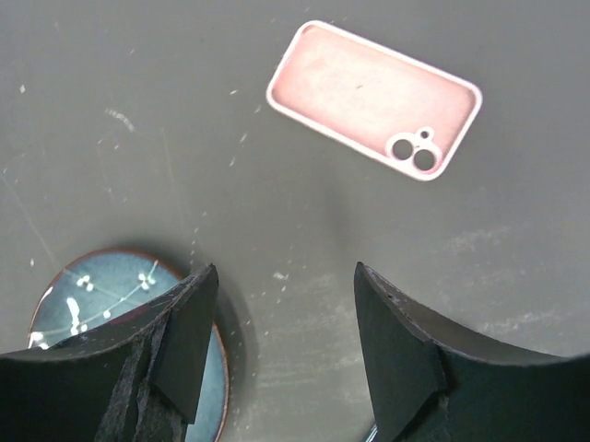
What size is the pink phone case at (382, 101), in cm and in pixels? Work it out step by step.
Physical size ≈ 15.6 cm
Edge pixels: (284, 55), (460, 139)
Size in the image = √((460 − 284)² + (139 − 55)²) = 195 px
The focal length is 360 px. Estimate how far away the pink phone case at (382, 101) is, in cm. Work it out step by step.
Distance from the camera = focal length × physical size / size in the image = 360 × 15.6 / 195 = 28.8 cm
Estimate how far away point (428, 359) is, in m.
0.071
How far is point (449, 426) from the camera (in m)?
0.066
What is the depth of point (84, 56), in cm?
36.0
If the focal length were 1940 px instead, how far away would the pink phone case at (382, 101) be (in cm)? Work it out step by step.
Distance from the camera = focal length × physical size / size in the image = 1940 × 15.6 / 195 = 155.2 cm
